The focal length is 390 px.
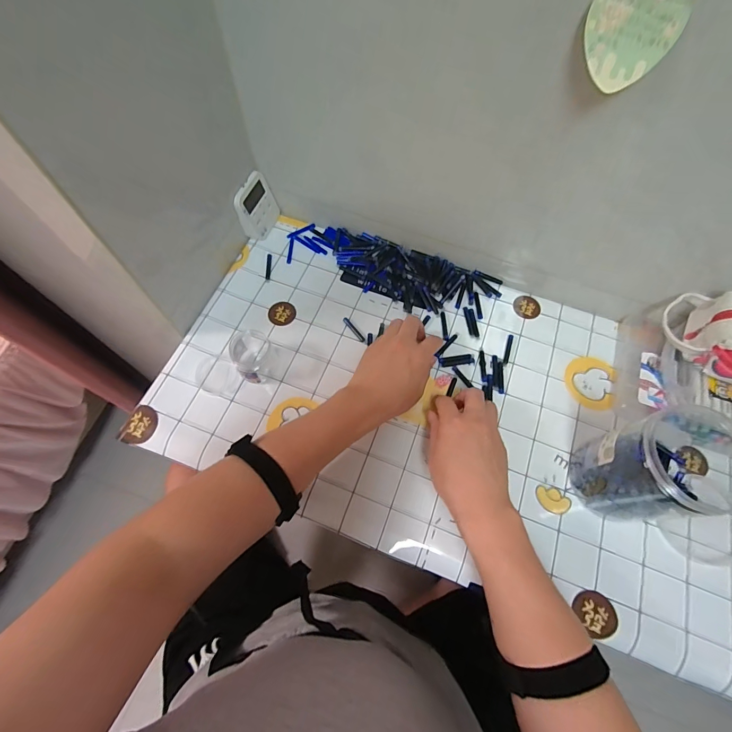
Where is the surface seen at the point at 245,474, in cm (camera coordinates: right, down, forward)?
(-10.9, 9.8, 34.8)

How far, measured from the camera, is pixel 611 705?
0.982ft

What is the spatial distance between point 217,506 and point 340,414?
0.142 metres

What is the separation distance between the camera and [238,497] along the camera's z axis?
0.336m

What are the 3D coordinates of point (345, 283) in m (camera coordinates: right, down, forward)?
(-0.032, -0.128, 0.596)

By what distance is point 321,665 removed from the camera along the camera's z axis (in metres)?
0.347

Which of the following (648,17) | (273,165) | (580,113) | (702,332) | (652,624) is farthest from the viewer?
(273,165)

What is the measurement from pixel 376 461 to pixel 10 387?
0.796 meters

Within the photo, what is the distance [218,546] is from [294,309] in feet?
1.136

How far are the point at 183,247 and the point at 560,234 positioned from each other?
0.539 m

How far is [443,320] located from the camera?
0.571m

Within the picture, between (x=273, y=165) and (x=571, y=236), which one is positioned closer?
(x=571, y=236)

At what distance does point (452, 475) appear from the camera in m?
0.398

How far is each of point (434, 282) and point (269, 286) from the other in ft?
0.826

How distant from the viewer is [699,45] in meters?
0.305

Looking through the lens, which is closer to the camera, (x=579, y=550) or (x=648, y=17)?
(x=648, y=17)

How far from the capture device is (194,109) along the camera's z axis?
0.462 m

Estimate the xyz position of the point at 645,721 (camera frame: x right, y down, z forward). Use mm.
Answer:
(951, 1207, 1308)

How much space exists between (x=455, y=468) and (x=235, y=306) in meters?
0.383

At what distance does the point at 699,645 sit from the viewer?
41.8 cm

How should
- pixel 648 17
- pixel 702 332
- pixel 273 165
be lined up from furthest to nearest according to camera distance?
1. pixel 273 165
2. pixel 702 332
3. pixel 648 17

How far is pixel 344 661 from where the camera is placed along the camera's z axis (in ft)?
1.194

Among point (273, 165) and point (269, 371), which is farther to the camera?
point (273, 165)
